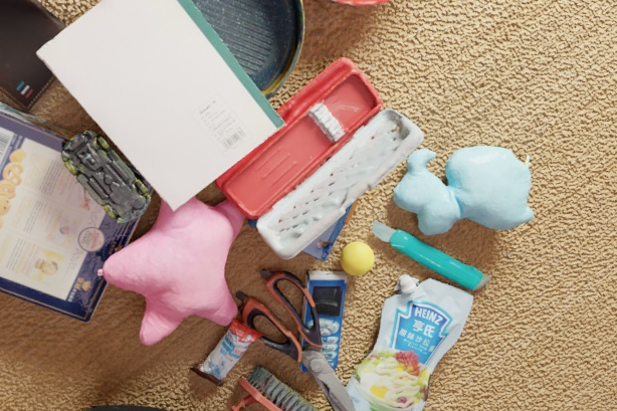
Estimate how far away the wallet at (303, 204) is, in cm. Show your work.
Opposite edges: (270, 248), (368, 165)
Actual size ~ 14.6 cm
Size in pixels = sqrt((368 - 270)**2 + (248 - 165)**2) = 128 px
Focal length ~ 920 px
Distance from the camera = focal length * actual size / size in pixels = 920 * 14.6 / 128 = 104.9 cm
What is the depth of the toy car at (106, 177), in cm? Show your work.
Opposite edges: (70, 138), (142, 214)
Actual size ~ 10.7 cm
Size in pixels = sqrt((142 - 70)**2 + (214 - 138)**2) = 105 px
Distance from the camera = focal length * actual size / size in pixels = 920 * 10.7 / 105 = 93.8 cm
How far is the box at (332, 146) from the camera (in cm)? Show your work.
Opposite edges: (243, 216), (376, 91)
Actual size ~ 19.7 cm
Size in pixels = sqrt((376 - 243)**2 + (216 - 91)**2) = 183 px
Distance from the camera = focal length * actual size / size in pixels = 920 * 19.7 / 183 = 99.0 cm
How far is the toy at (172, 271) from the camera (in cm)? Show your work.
Opposite edges: (163, 202), (163, 338)
Actual size ~ 14.8 cm
Size in pixels = 338 - 202 = 136 px
Distance from the camera = focal length * actual size / size in pixels = 920 * 14.8 / 136 = 100.1 cm
